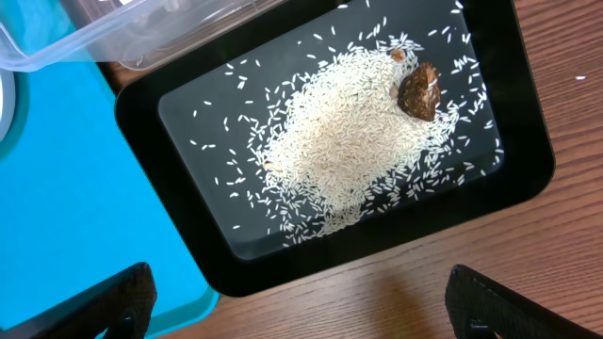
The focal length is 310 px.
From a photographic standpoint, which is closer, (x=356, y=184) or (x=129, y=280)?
(x=129, y=280)

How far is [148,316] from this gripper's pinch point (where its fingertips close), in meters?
0.048

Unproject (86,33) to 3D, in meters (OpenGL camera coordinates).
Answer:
(-0.102, 0.065, -0.146)

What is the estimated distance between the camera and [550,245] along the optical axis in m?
0.257

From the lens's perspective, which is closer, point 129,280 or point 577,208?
point 129,280

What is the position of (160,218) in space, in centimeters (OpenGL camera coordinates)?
(-12.8, -4.7, -28.2)

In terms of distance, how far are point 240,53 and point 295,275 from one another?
181mm

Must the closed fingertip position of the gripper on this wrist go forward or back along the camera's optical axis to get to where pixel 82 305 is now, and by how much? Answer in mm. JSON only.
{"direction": "back", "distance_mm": 29}

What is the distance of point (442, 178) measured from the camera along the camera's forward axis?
0.249 metres

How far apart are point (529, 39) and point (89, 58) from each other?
0.297m

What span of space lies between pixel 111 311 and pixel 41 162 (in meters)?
0.281

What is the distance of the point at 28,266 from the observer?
311mm

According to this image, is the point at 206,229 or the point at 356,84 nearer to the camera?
the point at 356,84

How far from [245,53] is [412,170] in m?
0.162

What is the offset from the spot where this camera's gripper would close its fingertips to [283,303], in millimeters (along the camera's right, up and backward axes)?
(-15, -97, -201)

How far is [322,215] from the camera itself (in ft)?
0.873

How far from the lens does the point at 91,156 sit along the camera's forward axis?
0.272 meters

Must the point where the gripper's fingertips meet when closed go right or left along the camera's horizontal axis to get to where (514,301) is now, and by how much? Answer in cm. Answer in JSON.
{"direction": "right", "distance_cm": 4.9}

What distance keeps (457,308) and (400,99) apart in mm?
169

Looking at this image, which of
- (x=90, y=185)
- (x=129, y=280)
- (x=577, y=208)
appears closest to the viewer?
(x=129, y=280)

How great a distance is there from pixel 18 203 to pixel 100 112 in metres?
0.133

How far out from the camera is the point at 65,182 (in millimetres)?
281

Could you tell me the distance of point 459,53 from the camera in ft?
0.734

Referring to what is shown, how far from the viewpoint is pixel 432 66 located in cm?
22.1

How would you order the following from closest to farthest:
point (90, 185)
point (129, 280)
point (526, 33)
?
point (129, 280), point (526, 33), point (90, 185)

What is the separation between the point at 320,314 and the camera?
0.295 m

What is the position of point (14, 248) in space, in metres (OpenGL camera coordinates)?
(-0.287, -0.081, -0.306)
